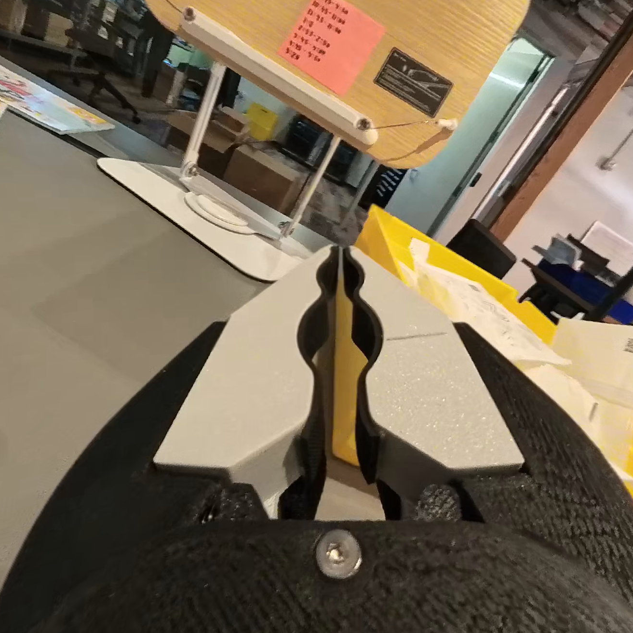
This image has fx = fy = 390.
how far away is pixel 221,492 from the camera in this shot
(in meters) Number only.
0.065
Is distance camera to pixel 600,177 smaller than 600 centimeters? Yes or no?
Yes.
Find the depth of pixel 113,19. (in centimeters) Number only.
387.2
